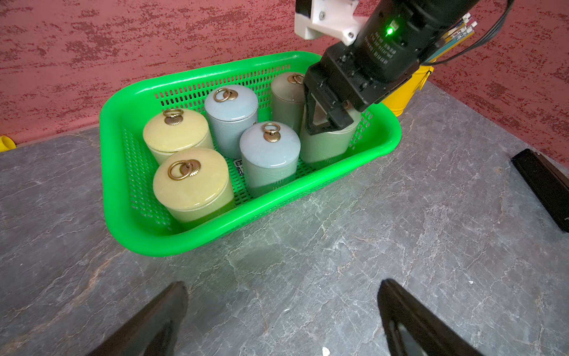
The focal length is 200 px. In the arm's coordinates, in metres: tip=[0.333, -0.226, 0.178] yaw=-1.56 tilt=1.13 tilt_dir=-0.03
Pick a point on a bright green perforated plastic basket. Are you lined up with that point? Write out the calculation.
Bright green perforated plastic basket: pixel (215, 227)
Going straight down, the gripper lands at: (271, 320)
Gap right in the picture ≈ -0.055 m
Gap up in the picture ≈ 0.059 m
Picture right, in the arm's axes = (cos(yaw), sin(yaw)) = (cos(-1.56), sin(-1.56)) = (0.011, -1.000)
Picture up, in the arm's axes = (-sin(yaw), cos(yaw)) = (1.000, 0.011)
Move = gap right · picture right + gap up · picture up = -0.055 · (0.011, -1.000) + 0.059 · (1.000, 0.011) = (0.058, 0.056) m
New position = tip + move = (0.333, -0.226) + (0.058, 0.056) = (0.391, -0.170) m
Length of the move = √(0.058² + 0.056²) = 0.081 m
Lined up (within 0.02 m)? 0.081 ≥ 0.02, so no
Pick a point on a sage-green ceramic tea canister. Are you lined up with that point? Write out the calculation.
Sage-green ceramic tea canister: pixel (326, 148)
Going straight down, the gripper lands at: (271, 320)
Gap right in the picture ≈ 0.072 m
Gap up in the picture ≈ 0.190 m
Picture right, in the arm's axes = (cos(yaw), sin(yaw)) = (cos(-1.56), sin(-1.56)) = (0.011, -1.000)
Picture up, in the arm's axes = (-sin(yaw), cos(yaw)) = (1.000, 0.011)
Move = gap right · picture right + gap up · picture up = 0.072 · (0.011, -1.000) + 0.190 · (1.000, 0.011) = (0.191, -0.070) m
New position = tip + move = (0.333, -0.226) + (0.191, -0.070) = (0.524, -0.296) m
Length of the move = √(0.191² + (-0.070)²) = 0.203 m
Lined up (within 0.02 m)? 0.203 ≥ 0.02, so no
